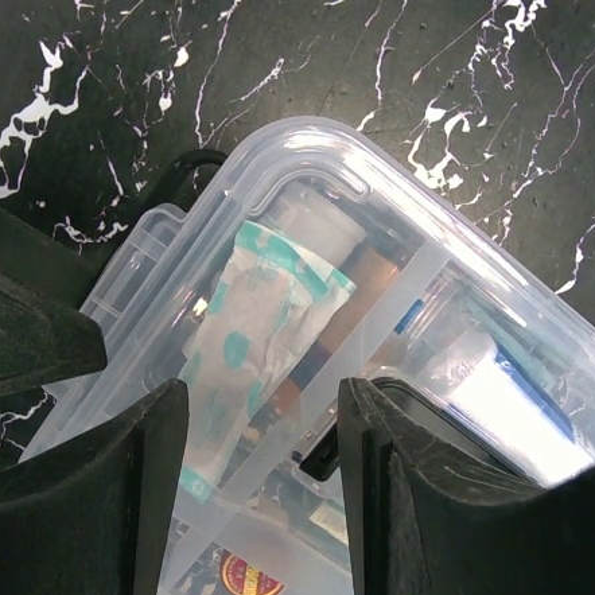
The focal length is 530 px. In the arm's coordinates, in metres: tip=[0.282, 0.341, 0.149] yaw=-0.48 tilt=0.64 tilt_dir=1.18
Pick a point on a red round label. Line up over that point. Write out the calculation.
Red round label: pixel (249, 584)
Where the gripper would land: (262, 382)
Offset right in the picture ≈ -0.005 m
Offset up in the picture ≈ -0.075 m
Picture right, in the arm's axes = (cos(yaw), sin(yaw)) = (cos(-0.48), sin(-0.48)) = (0.887, -0.462)
Picture up, in the arm's axes = (-sin(yaw), cos(yaw)) = (0.462, 0.887)
Move = offset right × picture right + offset up × picture up = -0.005 × (0.887, -0.462) + (-0.075) × (0.462, 0.887) = (-0.039, -0.064) m
Goal = tip + move = (0.282, 0.341) + (-0.039, -0.064) = (0.243, 0.277) m
Distance to move = √((-0.039)² + (-0.064)²) = 0.075 m
Lined up already (within 0.02 m)? 0.075 ≥ 0.02, so no
